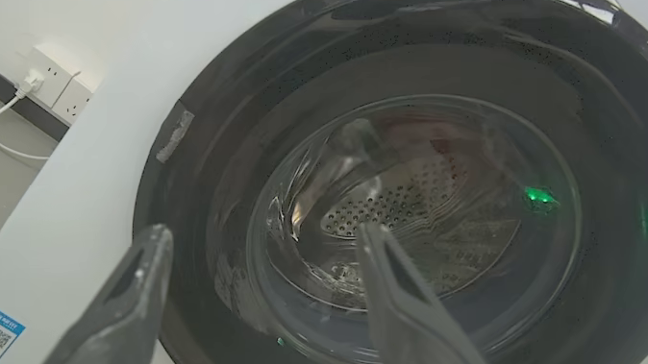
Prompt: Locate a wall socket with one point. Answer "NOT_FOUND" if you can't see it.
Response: (57, 84)

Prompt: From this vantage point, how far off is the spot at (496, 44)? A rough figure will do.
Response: 36 centimeters

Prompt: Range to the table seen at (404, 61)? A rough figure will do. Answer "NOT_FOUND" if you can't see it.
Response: NOT_FOUND

